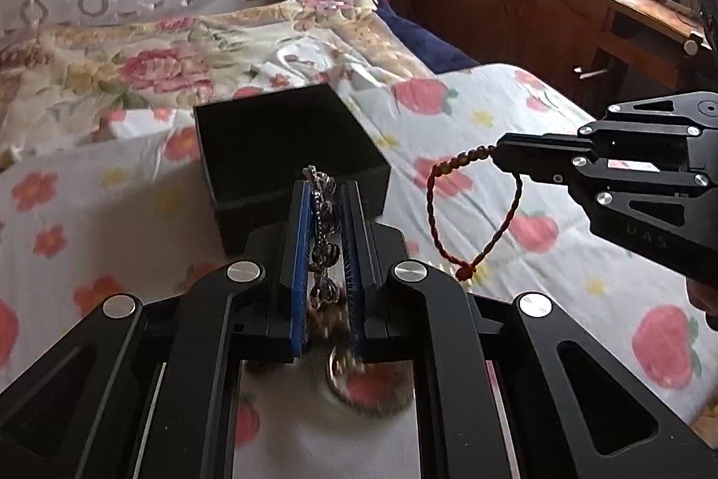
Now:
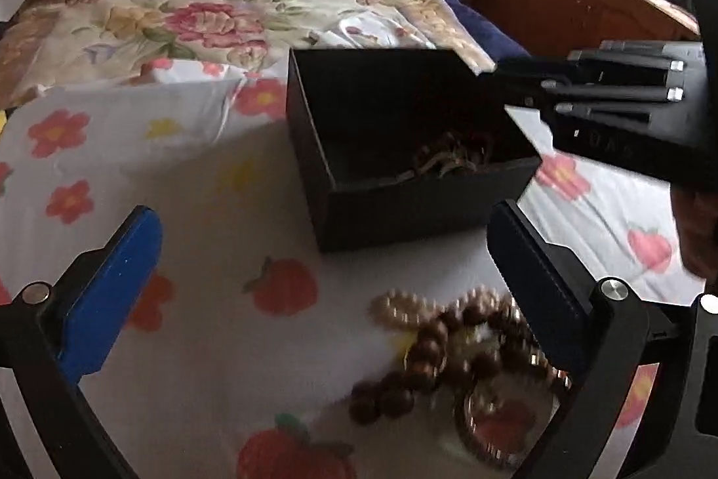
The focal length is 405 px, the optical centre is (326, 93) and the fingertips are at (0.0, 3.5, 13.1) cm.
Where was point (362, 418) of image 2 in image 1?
[252, 371]
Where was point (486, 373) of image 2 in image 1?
[344, 339]
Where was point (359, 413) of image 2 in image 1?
[249, 367]
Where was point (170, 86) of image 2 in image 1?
[120, 141]
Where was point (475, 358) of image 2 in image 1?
[333, 326]
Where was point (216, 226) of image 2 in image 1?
[155, 245]
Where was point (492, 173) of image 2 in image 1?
[347, 181]
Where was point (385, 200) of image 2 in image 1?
[257, 211]
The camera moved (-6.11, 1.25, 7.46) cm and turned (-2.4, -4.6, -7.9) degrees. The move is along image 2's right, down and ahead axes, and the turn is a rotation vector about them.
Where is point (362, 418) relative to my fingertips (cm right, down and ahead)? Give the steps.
Match in image 1: (252, 371)
Lens distortion: too large to triangulate
Depth by eye ~ 12.3 cm
Right of the camera ~ 1.5 cm
Down from the camera ~ 13.0 cm
From the fingertips = (right, down, depth) - fingertips = (1.5, 13.0, 12.3) - (0.0, 3.5, 13.1) = (1.5, 9.5, -0.8) cm
If I closed now, would that point be between the fingertips? no
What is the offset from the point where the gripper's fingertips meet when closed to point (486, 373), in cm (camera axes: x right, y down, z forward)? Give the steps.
Match in image 1: (344, 339)
Lens distortion: too large to triangulate
Depth by eye ~ 13.4 cm
Right of the camera ~ 7.0 cm
Down from the camera ~ 12.2 cm
From the fingertips = (right, down, depth) - fingertips = (7.0, 12.2, 13.4) - (0.0, 3.5, 13.1) = (7.0, 8.7, 0.3) cm
If I closed now, would that point be between the fingertips? no
